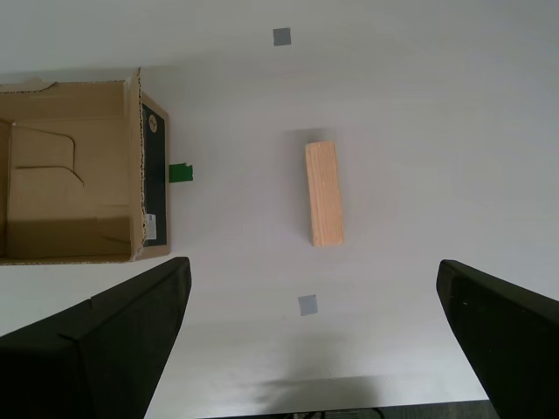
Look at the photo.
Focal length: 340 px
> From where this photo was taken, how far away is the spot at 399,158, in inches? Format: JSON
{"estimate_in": 18.4}
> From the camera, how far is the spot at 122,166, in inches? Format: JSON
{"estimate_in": 18.5}
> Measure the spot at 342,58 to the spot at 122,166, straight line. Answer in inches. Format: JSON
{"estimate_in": 13.5}
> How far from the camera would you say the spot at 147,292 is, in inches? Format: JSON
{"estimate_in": 3.1}
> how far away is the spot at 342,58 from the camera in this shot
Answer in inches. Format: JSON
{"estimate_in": 18.6}
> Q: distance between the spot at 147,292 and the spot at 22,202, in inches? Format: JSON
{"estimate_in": 20.6}
